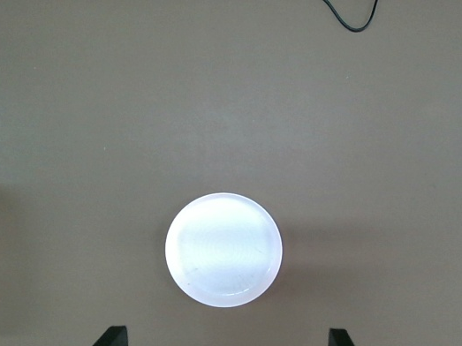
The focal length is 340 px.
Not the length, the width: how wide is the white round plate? Approximately 7.3 inches.
